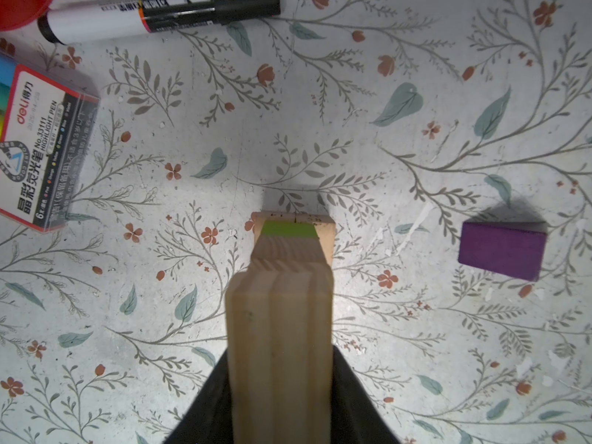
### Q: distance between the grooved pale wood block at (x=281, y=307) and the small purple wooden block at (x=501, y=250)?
Approximately 0.175 m.

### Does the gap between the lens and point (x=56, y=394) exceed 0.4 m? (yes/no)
no

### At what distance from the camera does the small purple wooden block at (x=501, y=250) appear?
0.172 m or so.

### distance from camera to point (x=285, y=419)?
Around 0.072 m.

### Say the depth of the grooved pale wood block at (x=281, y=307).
0.065 m, roughly.

